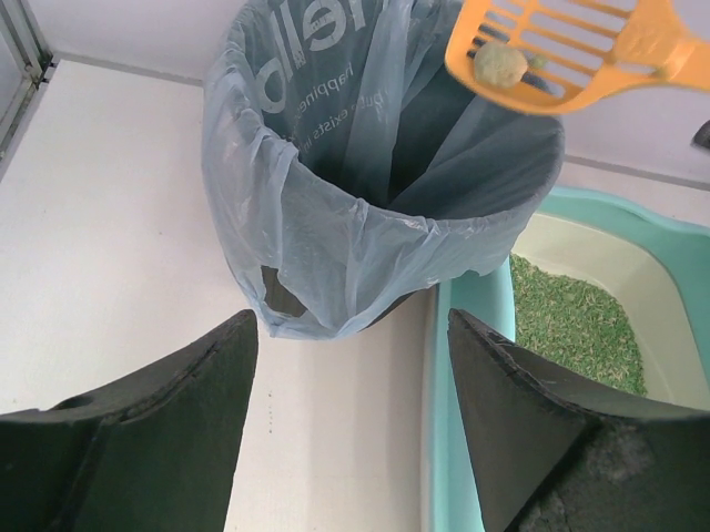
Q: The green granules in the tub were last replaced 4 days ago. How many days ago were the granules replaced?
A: 4 days ago
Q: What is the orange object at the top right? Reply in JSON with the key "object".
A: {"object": "slotted scoop"}
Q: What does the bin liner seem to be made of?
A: Thin plastic
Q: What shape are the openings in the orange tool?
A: They are long, narrow slots.
Q: How far does the bag at pixel (334, 255) lie from the point of view of this shot?
A: 10 in
Q: For the point at (470, 119) and the point at (351, 407), whose distance to the camera is larger?
A: the point at (351, 407)
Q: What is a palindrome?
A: A palindrome is a word or phrase that reads the same forwards and backwards.
Q: Which one is closer up, the point at (162, 29) or the point at (493, 319)?
A: the point at (493, 319)
